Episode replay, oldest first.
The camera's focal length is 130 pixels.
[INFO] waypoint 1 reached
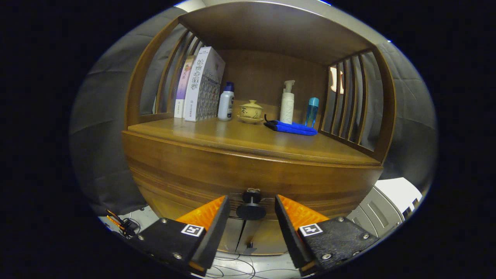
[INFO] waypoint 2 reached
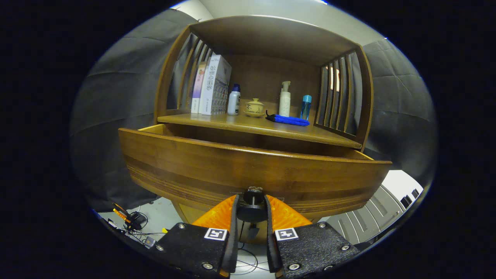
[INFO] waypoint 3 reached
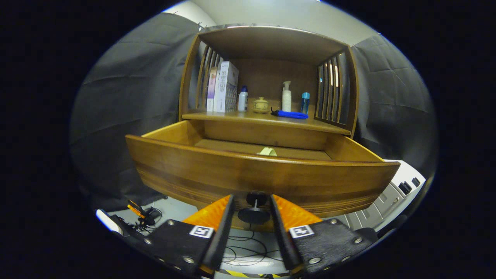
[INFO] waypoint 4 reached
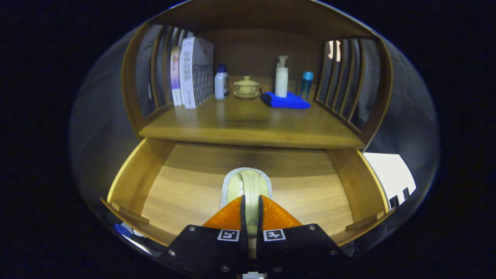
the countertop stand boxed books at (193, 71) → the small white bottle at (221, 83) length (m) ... 0.100
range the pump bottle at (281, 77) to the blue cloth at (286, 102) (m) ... 0.108
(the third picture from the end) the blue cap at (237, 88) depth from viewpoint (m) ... 0.423
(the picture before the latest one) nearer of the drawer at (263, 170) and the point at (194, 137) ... drawer at (263, 170)
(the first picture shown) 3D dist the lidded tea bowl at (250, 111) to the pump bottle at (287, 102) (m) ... 0.131
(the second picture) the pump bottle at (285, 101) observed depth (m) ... 0.462
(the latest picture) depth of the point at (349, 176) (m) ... 0.240
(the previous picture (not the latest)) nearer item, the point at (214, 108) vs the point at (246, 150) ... point at (246, 150)
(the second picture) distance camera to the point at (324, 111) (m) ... 0.456
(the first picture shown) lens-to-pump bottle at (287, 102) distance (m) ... 0.387
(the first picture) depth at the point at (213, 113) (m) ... 0.415
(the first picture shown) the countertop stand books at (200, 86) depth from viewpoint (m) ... 0.264
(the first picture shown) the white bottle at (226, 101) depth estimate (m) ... 0.344
